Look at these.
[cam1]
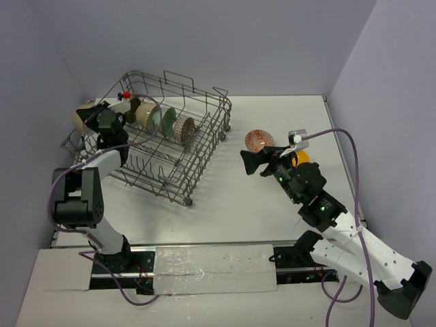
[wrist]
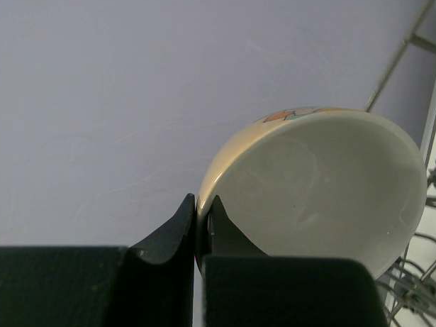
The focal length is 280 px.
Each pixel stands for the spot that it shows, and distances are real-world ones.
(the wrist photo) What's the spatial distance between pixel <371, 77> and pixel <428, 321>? approx. 10.5 in
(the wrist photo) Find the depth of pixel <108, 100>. approx. 11.0 in
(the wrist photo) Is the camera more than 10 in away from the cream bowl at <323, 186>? no
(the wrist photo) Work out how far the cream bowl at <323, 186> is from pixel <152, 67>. approx. 8.3 in
